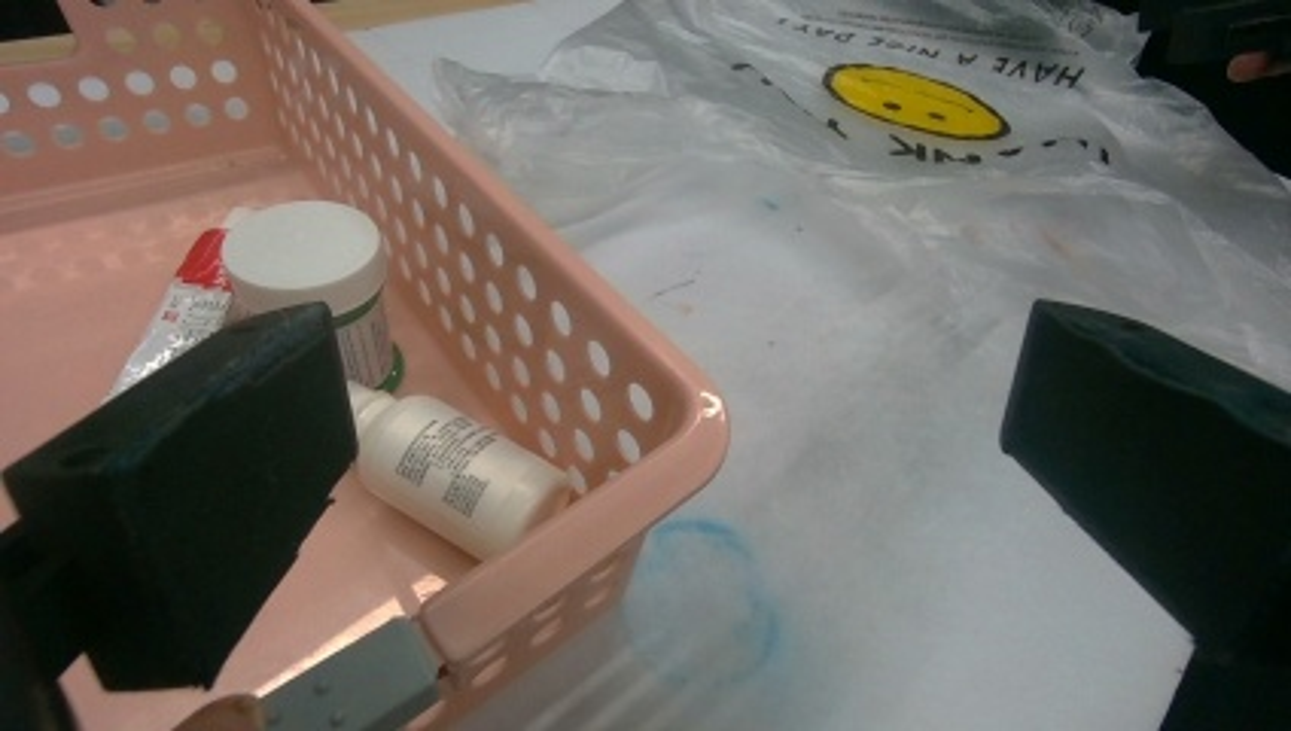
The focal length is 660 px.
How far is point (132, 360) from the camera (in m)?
0.191
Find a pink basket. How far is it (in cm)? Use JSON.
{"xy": [610, 382], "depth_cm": 14.8}
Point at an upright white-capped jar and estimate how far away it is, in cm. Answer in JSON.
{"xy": [312, 272], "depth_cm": 17.3}
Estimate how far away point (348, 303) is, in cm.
17.9
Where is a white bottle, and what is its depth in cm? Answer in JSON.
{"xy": [455, 473], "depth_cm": 16.6}
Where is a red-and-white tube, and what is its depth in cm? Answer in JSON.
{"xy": [175, 315], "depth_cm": 20.4}
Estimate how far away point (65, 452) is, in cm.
5.3
